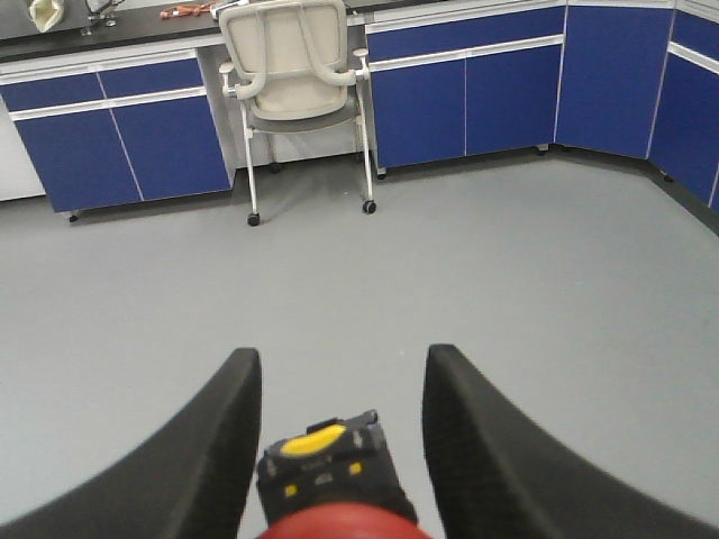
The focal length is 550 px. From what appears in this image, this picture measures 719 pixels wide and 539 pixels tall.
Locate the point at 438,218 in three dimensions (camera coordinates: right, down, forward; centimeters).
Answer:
(36.6, -10.8, 216.5)

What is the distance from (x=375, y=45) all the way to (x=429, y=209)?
2.216ft

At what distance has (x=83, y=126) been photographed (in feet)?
7.387

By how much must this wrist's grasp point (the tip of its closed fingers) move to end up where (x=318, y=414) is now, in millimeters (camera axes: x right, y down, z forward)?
(-68, 401, 1295)

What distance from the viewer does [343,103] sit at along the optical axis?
83.24 inches

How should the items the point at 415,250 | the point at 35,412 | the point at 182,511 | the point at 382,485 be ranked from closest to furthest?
the point at 182,511
the point at 382,485
the point at 35,412
the point at 415,250

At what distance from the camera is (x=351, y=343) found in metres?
1.627

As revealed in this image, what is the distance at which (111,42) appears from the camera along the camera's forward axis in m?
2.093

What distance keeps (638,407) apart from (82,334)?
1631 mm

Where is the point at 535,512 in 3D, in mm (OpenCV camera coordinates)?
(22, 30, 63)

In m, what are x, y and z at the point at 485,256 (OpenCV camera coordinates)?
(0.485, 0.037, 1.911)

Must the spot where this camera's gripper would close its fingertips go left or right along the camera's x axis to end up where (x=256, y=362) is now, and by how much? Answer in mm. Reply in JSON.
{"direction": "left", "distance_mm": 19}

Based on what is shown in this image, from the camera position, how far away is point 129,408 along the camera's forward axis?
1518 millimetres

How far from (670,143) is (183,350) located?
6.115 feet

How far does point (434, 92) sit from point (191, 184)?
3.641 feet

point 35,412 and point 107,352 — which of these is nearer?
point 35,412

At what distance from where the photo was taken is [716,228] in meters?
1.888

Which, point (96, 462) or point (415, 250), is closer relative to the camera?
point (96, 462)

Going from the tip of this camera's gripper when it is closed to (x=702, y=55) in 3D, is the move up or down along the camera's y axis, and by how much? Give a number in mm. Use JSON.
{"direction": "up", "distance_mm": 649}

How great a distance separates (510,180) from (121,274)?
161.5 cm

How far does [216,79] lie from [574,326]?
1.657 m

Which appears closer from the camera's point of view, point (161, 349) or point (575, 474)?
point (575, 474)

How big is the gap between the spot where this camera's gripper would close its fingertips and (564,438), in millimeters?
1327

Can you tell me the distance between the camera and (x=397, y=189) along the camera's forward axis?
243.3 centimetres

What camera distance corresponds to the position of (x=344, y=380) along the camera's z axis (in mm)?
1509

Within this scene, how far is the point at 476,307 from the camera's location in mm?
1695

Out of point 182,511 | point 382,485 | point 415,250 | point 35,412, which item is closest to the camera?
point 182,511
